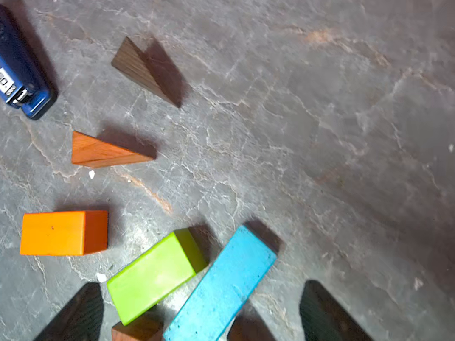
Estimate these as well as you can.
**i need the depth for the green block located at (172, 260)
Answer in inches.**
7.4

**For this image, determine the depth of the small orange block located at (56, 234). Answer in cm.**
21.8

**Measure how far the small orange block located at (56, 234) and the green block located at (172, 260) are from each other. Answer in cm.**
9.7

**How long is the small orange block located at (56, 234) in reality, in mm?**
67

